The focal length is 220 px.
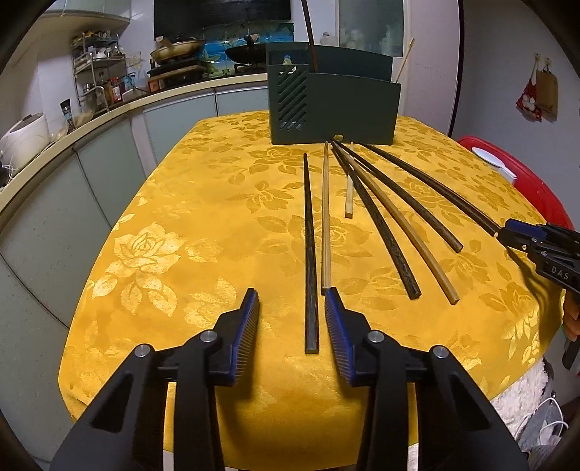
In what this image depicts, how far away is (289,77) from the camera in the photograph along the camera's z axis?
0.249 metres

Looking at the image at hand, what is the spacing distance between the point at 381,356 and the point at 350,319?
0.026 meters

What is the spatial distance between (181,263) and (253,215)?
74 mm

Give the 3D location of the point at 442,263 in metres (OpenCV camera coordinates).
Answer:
(0.121, 0.018, 0.146)

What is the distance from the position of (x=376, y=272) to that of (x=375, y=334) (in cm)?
7.6

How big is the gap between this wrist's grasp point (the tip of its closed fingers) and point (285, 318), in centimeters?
1.3

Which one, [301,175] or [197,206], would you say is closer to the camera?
[197,206]

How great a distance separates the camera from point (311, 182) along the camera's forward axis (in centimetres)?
23.3

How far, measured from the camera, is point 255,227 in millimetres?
180

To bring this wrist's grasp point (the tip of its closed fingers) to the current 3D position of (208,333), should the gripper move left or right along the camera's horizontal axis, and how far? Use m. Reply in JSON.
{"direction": "left", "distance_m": 0.031}

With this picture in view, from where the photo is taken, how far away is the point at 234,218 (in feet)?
0.623

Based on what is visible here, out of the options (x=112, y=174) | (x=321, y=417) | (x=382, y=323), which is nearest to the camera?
(x=321, y=417)

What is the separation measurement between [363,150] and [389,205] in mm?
157

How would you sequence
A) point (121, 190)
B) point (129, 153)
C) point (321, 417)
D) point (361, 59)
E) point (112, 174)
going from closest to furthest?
point (321, 417)
point (361, 59)
point (112, 174)
point (121, 190)
point (129, 153)

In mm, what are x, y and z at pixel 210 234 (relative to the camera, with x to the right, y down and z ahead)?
(-65, -5, 176)

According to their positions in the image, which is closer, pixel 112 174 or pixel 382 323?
pixel 382 323

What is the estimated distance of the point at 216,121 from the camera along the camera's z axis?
1.559 feet

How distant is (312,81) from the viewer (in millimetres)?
255

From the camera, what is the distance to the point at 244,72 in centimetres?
89.6

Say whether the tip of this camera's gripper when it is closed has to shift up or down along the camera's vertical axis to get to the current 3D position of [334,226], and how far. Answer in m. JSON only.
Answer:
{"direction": "up", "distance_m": 0.046}

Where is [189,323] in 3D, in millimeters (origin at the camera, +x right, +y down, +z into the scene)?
(-60, 50, 118)

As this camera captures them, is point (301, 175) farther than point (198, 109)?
No

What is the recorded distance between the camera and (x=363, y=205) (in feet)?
0.659

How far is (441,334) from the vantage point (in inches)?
4.16

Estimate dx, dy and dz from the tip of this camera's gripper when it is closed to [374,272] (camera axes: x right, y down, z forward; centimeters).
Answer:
(5.8, -1.3, 1.4)

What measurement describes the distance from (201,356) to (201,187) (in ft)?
0.676

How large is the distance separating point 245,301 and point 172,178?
232 mm
